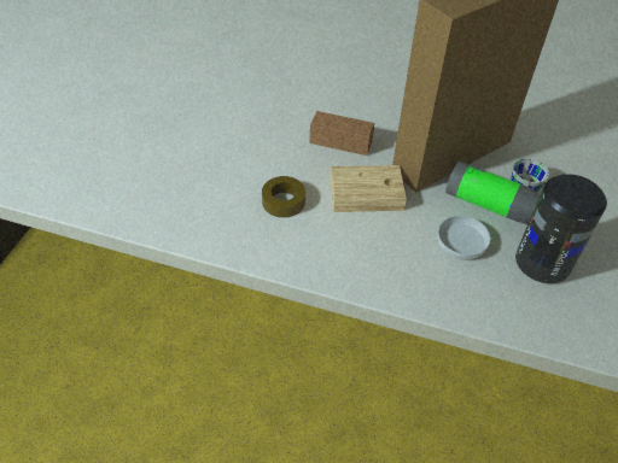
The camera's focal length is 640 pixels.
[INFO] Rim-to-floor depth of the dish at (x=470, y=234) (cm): 1.1cm
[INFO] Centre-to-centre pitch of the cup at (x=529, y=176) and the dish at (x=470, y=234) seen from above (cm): 13.7cm
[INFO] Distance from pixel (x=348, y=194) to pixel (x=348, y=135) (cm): 10.6cm
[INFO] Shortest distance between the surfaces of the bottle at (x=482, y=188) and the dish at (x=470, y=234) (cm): 2.5cm
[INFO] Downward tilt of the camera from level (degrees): 49°
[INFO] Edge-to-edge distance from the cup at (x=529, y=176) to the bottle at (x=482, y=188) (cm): 0.8cm
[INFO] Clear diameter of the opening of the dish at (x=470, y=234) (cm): 6.1cm
